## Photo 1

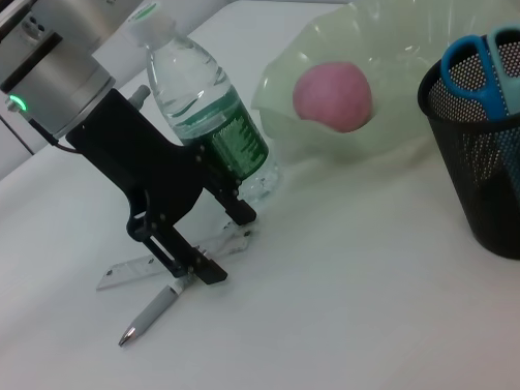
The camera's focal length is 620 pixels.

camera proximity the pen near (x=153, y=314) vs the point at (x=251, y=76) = pen near (x=153, y=314)
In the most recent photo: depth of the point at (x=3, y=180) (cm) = 83.5
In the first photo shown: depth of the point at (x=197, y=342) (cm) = 43.6
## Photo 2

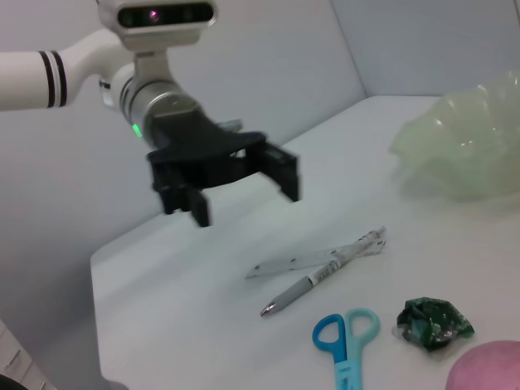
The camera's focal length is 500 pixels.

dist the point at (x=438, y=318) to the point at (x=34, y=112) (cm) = 67.9
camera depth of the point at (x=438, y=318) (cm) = 32.7
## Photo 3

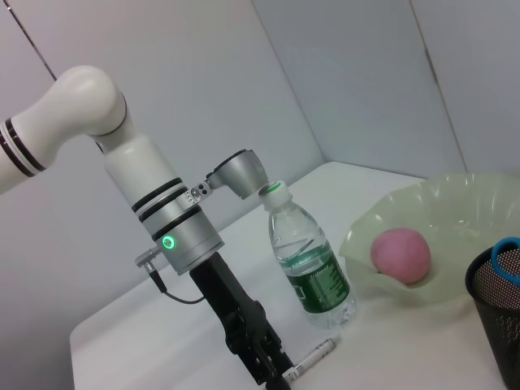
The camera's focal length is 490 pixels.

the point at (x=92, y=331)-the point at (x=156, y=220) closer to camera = point at (x=156, y=220)
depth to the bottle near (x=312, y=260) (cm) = 52.1
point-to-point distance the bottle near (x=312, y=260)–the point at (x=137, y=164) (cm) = 20.5
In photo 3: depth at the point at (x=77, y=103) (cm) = 43.1
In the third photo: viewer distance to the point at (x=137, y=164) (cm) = 46.0
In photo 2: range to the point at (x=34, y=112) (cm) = 78.1
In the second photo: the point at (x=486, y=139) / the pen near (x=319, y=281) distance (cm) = 25.9
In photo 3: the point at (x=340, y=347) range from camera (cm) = 52.7
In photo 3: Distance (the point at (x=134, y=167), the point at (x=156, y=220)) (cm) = 5.4
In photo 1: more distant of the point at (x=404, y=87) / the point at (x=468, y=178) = point at (x=404, y=87)
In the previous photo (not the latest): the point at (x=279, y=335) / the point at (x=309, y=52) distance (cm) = 62.6
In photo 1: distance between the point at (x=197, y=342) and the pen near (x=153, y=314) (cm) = 5.2
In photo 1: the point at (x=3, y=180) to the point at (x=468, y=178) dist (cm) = 67.2
